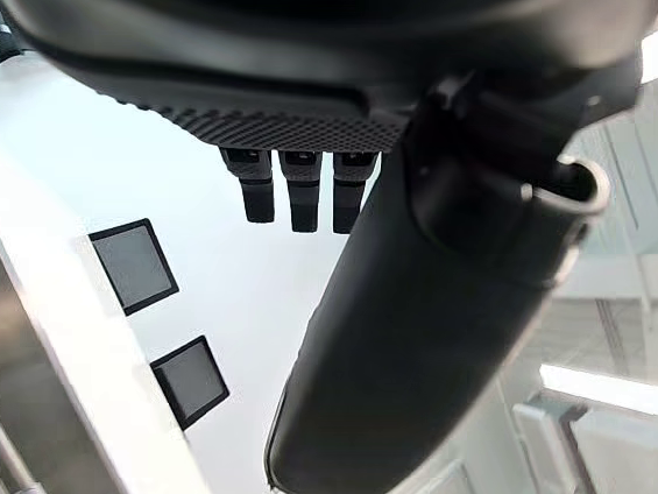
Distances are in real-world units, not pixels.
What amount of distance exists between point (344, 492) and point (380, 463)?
15 millimetres

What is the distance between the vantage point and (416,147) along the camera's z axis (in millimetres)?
55

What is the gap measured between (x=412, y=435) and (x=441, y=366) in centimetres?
2.0

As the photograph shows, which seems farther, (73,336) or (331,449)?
(73,336)

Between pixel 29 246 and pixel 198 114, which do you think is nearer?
pixel 198 114

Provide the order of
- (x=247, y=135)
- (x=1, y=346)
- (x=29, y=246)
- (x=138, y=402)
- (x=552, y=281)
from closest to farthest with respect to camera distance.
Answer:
(x=552, y=281), (x=247, y=135), (x=1, y=346), (x=29, y=246), (x=138, y=402)

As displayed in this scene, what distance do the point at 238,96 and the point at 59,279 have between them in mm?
654

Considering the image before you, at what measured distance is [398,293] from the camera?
0.061 m

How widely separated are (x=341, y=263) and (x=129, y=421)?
0.688m

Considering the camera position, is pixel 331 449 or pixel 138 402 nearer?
pixel 331 449

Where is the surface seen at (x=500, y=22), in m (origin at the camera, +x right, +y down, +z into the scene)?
(0.020, -0.026, 0.041)

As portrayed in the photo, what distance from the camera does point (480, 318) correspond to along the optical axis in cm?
6.0

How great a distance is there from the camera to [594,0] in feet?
0.129

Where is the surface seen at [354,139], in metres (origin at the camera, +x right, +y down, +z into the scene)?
(0.006, -0.024, 0.079)

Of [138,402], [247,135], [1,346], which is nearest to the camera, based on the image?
[247,135]

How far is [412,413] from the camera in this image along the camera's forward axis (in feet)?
0.238

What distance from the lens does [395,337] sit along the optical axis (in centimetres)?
6.5

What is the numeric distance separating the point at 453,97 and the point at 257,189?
102mm

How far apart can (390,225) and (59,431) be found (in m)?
0.453

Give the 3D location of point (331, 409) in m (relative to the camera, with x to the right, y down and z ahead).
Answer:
(0.001, 0.036, 0.077)

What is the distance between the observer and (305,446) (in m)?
0.085

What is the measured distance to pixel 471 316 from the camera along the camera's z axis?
60 millimetres

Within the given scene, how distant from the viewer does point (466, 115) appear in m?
0.052
